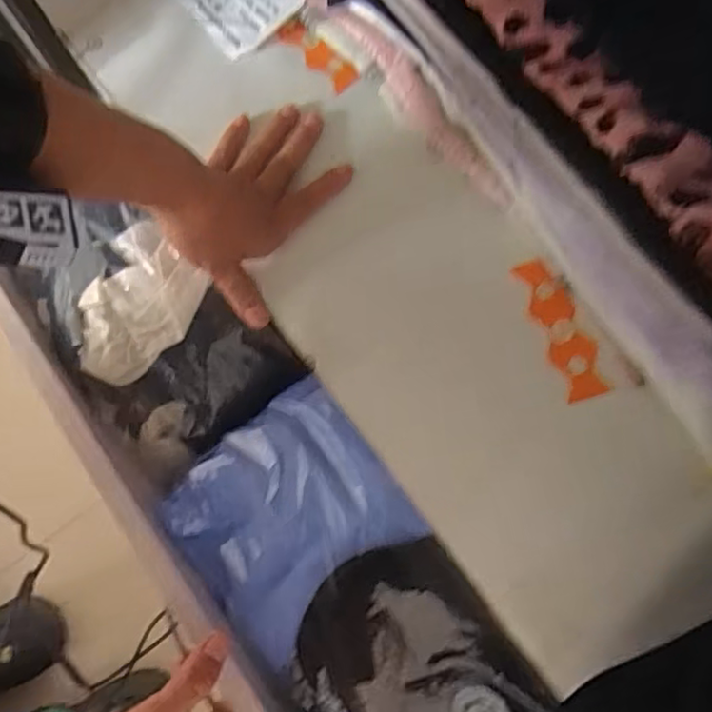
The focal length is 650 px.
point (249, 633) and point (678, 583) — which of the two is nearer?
point (678, 583)

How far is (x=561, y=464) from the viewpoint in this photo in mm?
410

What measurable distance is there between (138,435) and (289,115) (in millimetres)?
264

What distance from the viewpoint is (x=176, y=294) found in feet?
1.523

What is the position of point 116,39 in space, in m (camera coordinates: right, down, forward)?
(-0.183, -0.242, 0.498)

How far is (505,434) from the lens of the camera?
42.5 cm

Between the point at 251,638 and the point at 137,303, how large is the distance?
243 mm

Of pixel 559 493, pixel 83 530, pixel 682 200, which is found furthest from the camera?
pixel 83 530

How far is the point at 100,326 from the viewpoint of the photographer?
0.471m

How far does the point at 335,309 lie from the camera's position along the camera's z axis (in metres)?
0.453

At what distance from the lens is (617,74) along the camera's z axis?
36.2 cm

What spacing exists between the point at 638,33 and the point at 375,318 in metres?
0.227

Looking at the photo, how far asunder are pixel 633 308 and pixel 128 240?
349 mm

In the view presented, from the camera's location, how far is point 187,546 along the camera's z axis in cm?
45.5

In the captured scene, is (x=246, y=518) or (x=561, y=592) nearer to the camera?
(x=561, y=592)

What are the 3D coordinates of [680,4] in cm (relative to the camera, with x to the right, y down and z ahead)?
(17.1, -18.5, 34.3)

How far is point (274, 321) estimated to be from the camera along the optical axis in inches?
17.65

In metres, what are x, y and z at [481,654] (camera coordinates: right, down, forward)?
(0.075, 0.178, 0.390)

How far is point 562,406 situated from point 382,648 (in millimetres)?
188

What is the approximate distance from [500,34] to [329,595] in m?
0.363

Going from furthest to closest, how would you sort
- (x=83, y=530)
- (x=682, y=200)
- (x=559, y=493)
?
(x=83, y=530) → (x=559, y=493) → (x=682, y=200)

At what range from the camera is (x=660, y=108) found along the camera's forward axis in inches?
14.02

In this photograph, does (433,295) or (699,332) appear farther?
(433,295)
